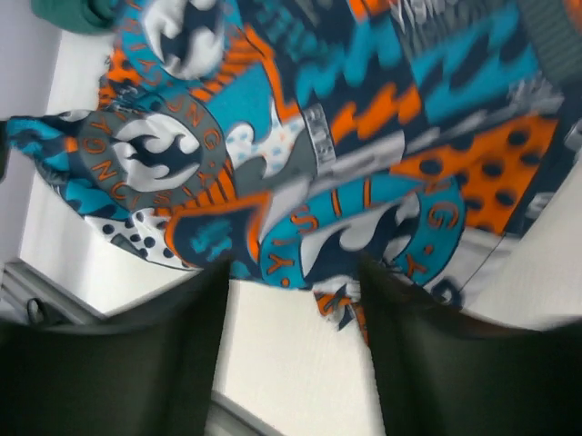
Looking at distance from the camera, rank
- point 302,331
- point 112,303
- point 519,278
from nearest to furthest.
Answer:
point 519,278
point 302,331
point 112,303

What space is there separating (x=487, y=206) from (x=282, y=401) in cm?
23.8

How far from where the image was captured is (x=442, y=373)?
0.067 m

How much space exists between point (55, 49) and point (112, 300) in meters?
0.537

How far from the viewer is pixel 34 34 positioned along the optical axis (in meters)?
0.675

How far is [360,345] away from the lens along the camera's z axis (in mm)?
287

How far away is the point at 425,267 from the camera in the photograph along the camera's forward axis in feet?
0.802

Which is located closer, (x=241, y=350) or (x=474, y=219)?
(x=474, y=219)

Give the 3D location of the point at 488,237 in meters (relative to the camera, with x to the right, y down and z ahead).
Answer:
(0.125, 0.012, 0.232)

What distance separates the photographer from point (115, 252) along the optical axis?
50.6cm

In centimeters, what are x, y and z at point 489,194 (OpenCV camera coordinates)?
(12.6, -1.6, 23.1)

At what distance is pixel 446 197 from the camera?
0.241 m

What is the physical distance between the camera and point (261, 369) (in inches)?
13.42

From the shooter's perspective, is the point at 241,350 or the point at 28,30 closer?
the point at 241,350

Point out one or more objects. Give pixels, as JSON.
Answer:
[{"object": "printed shorts", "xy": [318, 119]}]

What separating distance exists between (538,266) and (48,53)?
0.865 metres

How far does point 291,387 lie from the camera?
0.320m

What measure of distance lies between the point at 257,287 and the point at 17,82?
0.660 m
